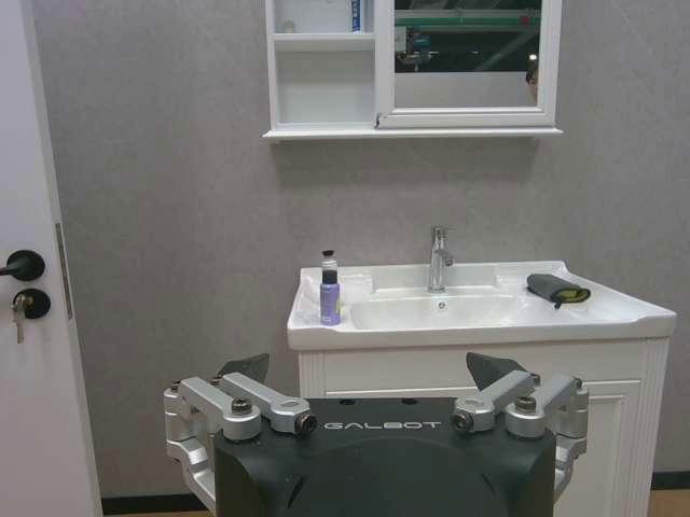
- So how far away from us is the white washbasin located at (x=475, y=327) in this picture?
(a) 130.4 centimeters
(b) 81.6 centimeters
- (b)
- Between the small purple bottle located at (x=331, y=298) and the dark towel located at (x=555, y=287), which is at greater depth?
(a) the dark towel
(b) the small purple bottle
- (a)
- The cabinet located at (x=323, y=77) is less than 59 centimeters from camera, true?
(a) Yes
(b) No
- (b)
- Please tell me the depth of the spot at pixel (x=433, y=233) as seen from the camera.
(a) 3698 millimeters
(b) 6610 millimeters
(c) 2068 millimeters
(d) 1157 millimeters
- (d)
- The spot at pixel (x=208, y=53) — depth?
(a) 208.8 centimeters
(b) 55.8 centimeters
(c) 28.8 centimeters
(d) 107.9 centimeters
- (d)
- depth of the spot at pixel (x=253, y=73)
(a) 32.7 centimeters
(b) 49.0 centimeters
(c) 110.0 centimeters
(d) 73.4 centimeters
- (c)
